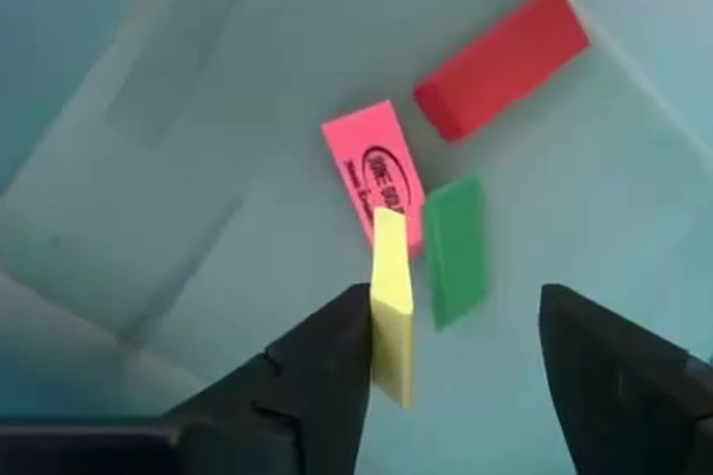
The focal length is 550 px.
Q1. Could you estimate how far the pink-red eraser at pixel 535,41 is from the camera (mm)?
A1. Around 153 mm.

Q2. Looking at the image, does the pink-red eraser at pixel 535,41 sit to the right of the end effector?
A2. Yes.

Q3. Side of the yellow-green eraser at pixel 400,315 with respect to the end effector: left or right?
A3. Left.

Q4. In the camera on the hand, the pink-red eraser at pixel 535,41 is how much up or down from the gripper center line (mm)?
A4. 50 mm up.

